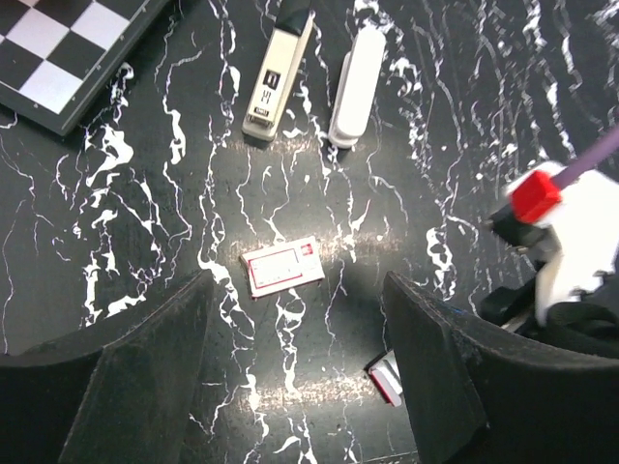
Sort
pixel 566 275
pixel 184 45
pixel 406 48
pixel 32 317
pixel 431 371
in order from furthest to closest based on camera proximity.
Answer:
pixel 406 48
pixel 184 45
pixel 32 317
pixel 566 275
pixel 431 371

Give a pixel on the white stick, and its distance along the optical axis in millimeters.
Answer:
(355, 85), 344 millimeters

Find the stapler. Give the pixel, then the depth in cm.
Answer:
[278,72], 33.3 cm

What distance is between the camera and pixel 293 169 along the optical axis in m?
0.364

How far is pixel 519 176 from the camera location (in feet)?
1.356

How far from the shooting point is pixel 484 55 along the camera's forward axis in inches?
17.16

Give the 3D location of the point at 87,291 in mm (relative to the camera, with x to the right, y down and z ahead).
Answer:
(-177, 46, 309)

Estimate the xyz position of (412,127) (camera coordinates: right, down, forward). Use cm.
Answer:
(11.6, -11.4, 39.9)

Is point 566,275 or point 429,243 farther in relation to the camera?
point 429,243

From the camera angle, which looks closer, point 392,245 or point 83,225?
point 83,225

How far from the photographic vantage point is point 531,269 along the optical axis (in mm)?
394

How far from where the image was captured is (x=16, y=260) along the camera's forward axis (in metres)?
0.303

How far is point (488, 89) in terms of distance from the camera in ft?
1.404

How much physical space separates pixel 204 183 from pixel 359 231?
152mm

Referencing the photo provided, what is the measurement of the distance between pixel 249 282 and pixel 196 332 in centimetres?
20.4

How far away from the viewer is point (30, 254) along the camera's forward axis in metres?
0.306

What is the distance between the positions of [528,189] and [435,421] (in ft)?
0.429

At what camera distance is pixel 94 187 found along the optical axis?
32.6 centimetres

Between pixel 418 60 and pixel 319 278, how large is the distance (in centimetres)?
26.8
